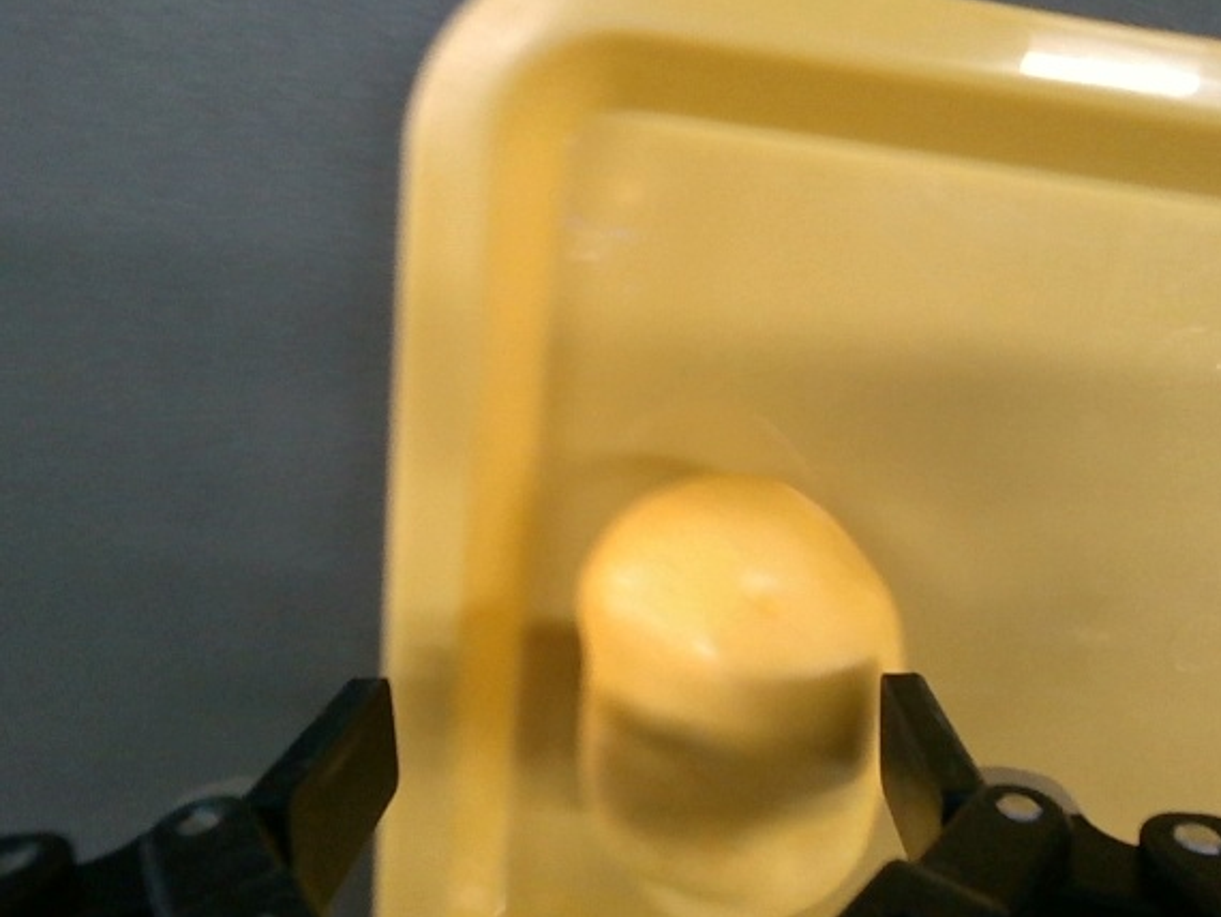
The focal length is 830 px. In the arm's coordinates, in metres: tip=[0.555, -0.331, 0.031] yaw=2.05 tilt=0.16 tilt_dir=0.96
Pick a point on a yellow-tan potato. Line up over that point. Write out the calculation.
Yellow-tan potato: pixel (729, 697)
Going straight down, the gripper lands at: (640, 730)
Offset right in the picture ≈ 0.016 m
Offset up in the picture ≈ 0.015 m
Picture right, in the arm's axes = (cos(yaw), sin(yaw)) = (cos(2.05), sin(2.05)) = (-0.461, 0.887)
Picture up, in the arm's axes = (-sin(yaw), cos(yaw)) = (-0.887, -0.461)
Move = offset right × picture right + offset up × picture up = 0.016 × (-0.461, 0.887) + 0.015 × (-0.887, -0.461) = (-0.021, 0.007) m
Goal = tip + move = (0.555, -0.331) + (-0.021, 0.007) = (0.534, -0.324) m
Distance to move = √((-0.021)² + 0.007²) = 0.022 m
Lined up already (within 0.02 m)? 0.022 ≥ 0.02, so no
